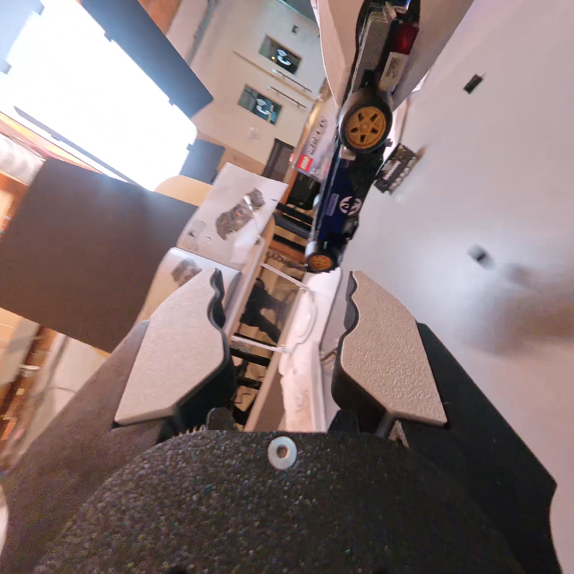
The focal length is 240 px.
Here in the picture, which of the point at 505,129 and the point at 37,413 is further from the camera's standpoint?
the point at 37,413

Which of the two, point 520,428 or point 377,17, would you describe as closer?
point 377,17

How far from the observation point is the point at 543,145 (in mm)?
183

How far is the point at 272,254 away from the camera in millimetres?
3466

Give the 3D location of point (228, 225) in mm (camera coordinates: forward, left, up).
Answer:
(418, 101, 106)

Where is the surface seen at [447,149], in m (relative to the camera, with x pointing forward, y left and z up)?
(0.288, -0.192, 0.164)

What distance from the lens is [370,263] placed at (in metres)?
0.354

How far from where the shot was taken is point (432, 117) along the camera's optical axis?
34.5cm

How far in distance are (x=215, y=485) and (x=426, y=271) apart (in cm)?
26.1

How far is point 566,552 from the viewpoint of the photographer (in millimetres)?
106

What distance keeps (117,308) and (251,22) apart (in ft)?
20.997

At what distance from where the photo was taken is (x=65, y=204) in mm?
440

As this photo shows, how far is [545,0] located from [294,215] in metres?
1.430

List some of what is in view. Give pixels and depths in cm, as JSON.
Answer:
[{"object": "lego car", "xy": [341, 199], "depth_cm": 14.5}, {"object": "white table", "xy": [497, 186], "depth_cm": 20.7}]

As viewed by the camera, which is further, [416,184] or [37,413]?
[37,413]

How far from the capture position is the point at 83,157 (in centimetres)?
42.3

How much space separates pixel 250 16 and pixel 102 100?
618.0cm

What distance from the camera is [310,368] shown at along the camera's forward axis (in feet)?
1.185
